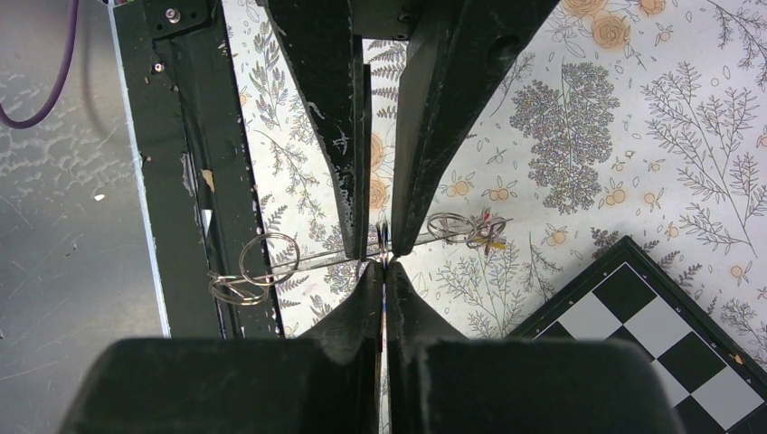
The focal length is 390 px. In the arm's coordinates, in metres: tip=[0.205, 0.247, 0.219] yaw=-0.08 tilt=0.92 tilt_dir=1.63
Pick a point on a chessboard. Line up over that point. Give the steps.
Chessboard: pixel (624, 303)
Going straight down, the gripper lands at: (429, 249)
Error right in the picture ≈ 0.158 m
Error up in the picture ≈ -0.043 m
Picture right, in the arm's axes = (cos(yaw), sin(yaw)) = (cos(-0.08), sin(-0.08)) = (0.997, -0.080)
Picture up, in the arm's axes = (-sin(yaw), cos(yaw)) = (0.080, 0.997)
Move = error right · picture right + error up · picture up = 0.158 · (0.997, -0.080) + (-0.043) · (0.080, 0.997) = (0.154, -0.056) m
New position = tip + move = (0.205, 0.247) + (0.154, -0.056) = (0.359, 0.191) m
Distance to move = √(0.154² + (-0.056)²) = 0.164 m
Lined up before moving (within 0.02 m)? 0.164 ≥ 0.02, so no
